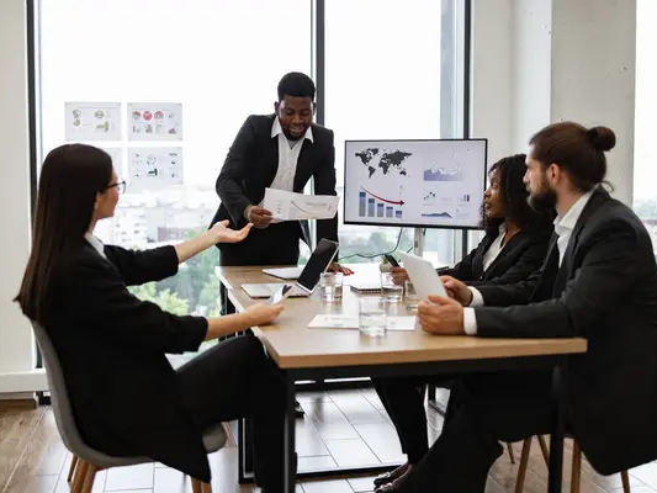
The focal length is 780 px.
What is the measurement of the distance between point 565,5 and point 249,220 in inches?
79.1

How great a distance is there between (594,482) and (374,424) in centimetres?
111

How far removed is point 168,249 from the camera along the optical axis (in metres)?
2.63

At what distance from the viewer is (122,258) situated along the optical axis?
248 centimetres

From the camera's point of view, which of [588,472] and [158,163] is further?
[158,163]

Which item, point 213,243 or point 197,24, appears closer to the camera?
point 213,243

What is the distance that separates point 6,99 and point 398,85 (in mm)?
2120

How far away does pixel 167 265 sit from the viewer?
258cm

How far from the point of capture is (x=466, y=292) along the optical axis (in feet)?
8.15

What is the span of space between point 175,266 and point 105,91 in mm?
1875

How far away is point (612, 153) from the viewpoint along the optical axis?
3.96m

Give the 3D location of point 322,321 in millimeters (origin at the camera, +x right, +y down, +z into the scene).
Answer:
(-17, 207, 2166)

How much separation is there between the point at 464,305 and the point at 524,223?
0.46m

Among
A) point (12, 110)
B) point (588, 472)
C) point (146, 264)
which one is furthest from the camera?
point (12, 110)

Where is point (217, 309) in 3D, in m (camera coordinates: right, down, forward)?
(-0.62, 0.36, 4.38)

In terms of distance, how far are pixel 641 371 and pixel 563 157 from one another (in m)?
0.64

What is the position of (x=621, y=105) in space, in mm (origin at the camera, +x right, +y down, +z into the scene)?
(1495, -719, 3981)

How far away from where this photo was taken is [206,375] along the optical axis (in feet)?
6.90

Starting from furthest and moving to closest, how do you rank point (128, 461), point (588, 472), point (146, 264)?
point (588, 472), point (146, 264), point (128, 461)

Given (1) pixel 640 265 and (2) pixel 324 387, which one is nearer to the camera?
(1) pixel 640 265

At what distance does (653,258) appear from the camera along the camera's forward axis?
6.76 ft

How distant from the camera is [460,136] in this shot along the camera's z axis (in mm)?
4563

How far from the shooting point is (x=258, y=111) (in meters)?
4.28
